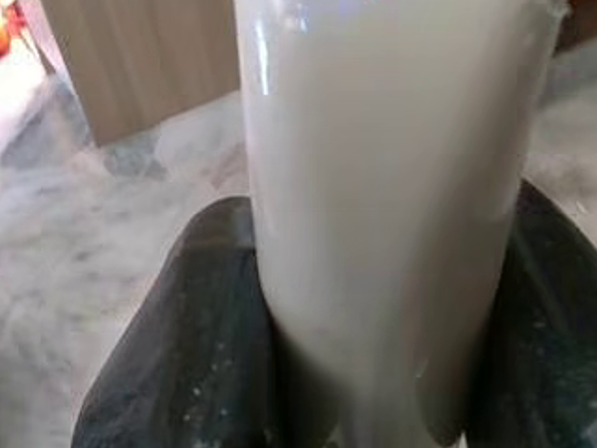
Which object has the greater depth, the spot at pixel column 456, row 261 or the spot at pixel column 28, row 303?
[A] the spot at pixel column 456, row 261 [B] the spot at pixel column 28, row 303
[B] the spot at pixel column 28, row 303
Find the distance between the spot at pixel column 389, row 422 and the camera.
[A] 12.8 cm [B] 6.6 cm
[B] 6.6 cm
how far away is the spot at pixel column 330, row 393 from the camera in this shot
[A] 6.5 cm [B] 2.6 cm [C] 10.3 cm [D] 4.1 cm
[A] 6.5 cm
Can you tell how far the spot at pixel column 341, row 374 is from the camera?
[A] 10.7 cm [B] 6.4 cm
[B] 6.4 cm
